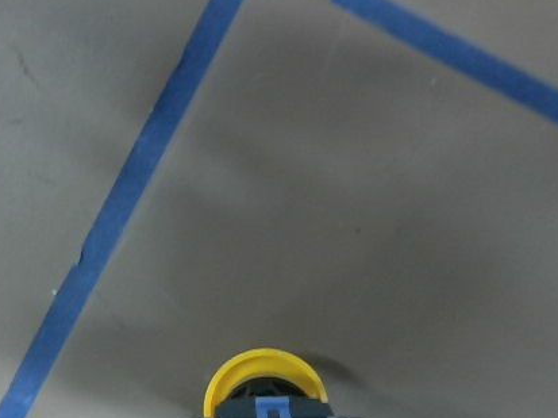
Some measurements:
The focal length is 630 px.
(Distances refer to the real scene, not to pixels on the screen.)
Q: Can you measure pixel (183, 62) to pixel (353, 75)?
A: They're about 5.8 centimetres apart.
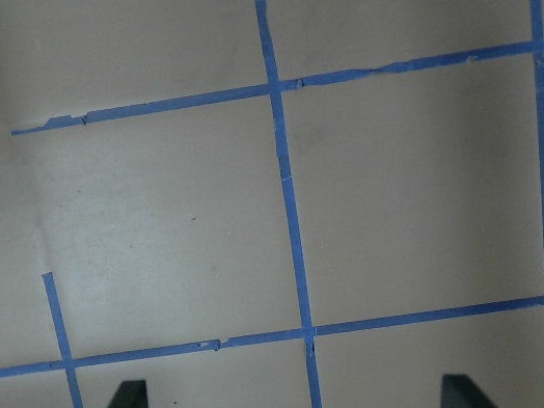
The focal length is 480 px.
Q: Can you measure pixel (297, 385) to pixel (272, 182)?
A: They're about 21.1 centimetres apart.
